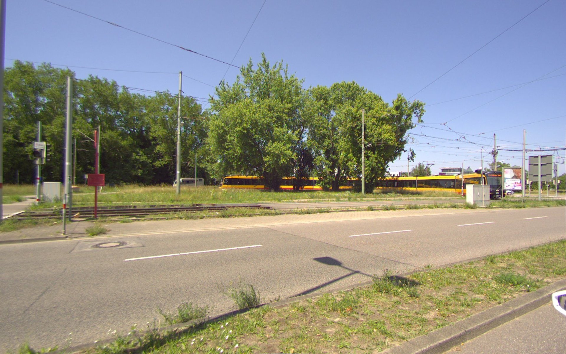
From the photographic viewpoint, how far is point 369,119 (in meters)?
38.1

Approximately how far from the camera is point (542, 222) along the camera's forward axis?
11977mm

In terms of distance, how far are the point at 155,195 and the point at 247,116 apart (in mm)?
20565

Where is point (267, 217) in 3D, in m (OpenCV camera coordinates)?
(-0.78, 1.59, 12.61)

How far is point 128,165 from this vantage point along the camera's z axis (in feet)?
210

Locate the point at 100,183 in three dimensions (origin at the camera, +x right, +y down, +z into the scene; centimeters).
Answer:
(-682, 15, 1074)

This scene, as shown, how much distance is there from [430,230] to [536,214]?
34.7 feet

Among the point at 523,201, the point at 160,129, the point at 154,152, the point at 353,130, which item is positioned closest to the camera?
the point at 523,201

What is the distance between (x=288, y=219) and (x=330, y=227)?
2706 mm

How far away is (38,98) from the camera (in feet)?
192

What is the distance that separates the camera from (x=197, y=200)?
19.5 metres

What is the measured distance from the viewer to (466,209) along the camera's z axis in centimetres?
1867

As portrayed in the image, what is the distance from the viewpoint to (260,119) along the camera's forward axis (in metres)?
39.4

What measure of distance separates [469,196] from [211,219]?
2021 cm

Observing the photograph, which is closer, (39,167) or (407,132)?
(407,132)

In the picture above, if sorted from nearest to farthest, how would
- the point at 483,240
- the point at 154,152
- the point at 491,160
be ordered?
the point at 483,240 → the point at 491,160 → the point at 154,152

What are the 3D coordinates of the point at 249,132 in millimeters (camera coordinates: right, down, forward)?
(-5198, -6565, 42290)

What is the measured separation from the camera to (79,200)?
17.2 meters

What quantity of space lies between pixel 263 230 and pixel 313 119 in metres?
43.5

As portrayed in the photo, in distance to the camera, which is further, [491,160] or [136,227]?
[491,160]

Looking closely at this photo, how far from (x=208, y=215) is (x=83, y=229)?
4.67 meters

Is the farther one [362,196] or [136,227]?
[362,196]

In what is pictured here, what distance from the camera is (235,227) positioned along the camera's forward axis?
999 centimetres
